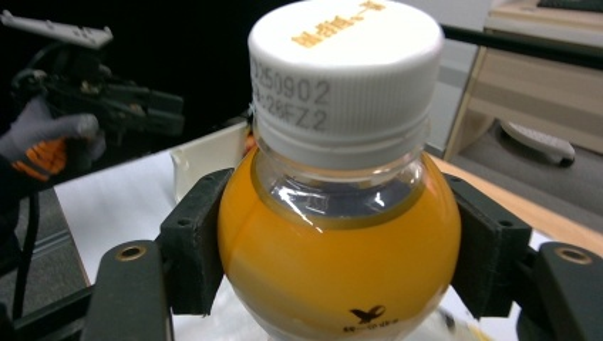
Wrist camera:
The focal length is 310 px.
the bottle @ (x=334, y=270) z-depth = 6.3 cm
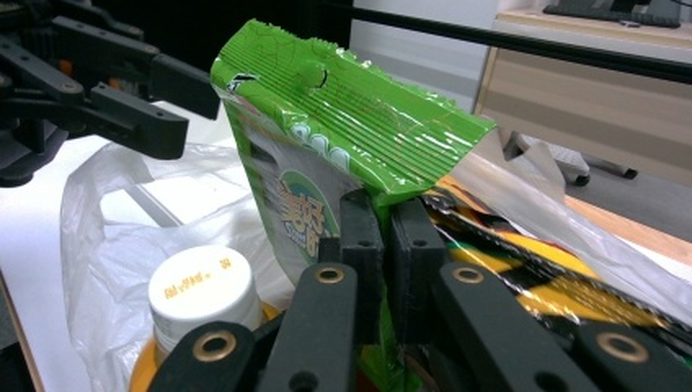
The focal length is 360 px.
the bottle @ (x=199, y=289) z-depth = 10.0 cm
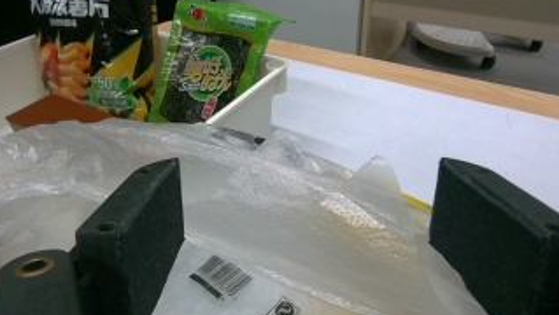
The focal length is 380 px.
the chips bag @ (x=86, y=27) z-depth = 34.7 cm
